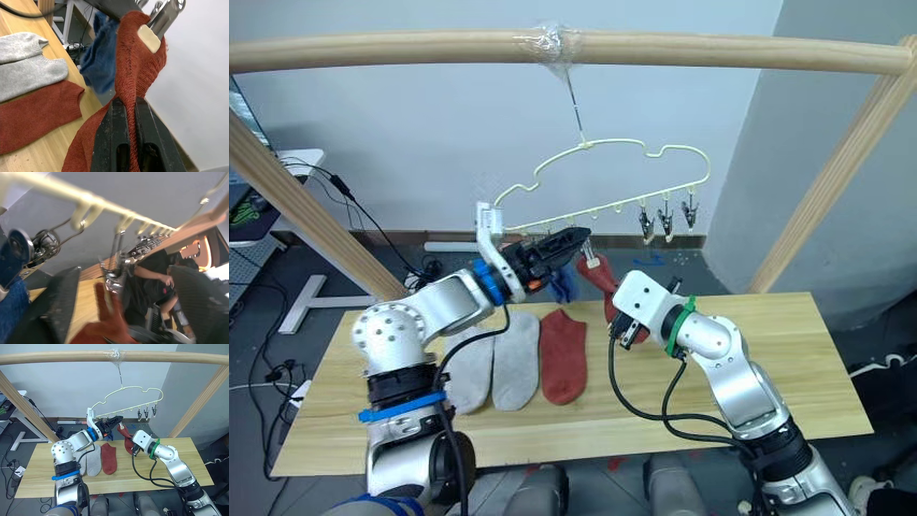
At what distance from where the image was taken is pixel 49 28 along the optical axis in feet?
1.308

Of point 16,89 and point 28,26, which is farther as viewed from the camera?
point 28,26

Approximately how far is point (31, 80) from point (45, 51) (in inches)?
3.86

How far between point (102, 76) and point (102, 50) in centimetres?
4.0

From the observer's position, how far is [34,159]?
0.664 feet

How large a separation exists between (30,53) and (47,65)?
0.046m

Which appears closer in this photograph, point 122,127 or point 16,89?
point 122,127

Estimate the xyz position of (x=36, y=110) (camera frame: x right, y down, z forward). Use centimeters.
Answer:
(-13.5, 4.5, 24.2)

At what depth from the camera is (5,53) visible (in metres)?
0.283

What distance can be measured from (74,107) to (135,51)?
0.211 metres

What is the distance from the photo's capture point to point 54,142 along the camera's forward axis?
226 millimetres

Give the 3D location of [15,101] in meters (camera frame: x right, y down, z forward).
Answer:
(-0.171, 0.028, 0.238)

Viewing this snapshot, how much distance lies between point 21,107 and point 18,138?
54 millimetres

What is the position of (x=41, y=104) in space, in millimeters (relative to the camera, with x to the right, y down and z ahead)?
(-133, 35, 252)

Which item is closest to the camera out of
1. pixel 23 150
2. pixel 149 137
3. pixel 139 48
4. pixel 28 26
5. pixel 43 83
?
pixel 149 137

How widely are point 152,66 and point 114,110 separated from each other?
55 mm

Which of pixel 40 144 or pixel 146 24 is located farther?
pixel 40 144

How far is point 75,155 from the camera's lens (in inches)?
4.86

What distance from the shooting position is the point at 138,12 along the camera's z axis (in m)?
0.103

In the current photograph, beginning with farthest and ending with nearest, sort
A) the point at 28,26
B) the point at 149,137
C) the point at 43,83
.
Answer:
1. the point at 28,26
2. the point at 43,83
3. the point at 149,137

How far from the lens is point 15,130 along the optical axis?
0.684 feet

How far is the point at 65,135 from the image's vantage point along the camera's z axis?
0.781 ft

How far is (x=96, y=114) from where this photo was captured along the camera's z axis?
0.121m
